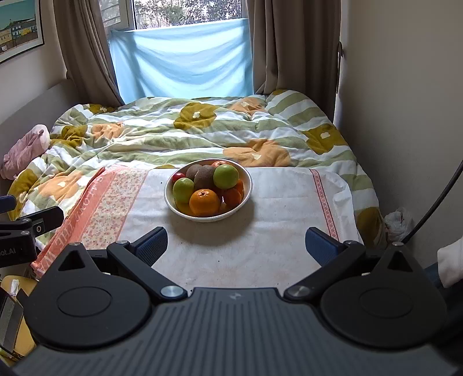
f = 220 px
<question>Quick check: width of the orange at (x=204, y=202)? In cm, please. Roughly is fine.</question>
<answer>Around 6 cm across.</answer>
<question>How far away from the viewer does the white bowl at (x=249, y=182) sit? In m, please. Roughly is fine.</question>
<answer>Somewhere near 0.49 m.</answer>
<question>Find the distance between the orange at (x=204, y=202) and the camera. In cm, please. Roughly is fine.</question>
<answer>42 cm or so.</answer>
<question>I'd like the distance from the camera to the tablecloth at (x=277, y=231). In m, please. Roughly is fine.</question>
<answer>I'd say 0.42 m.</answer>
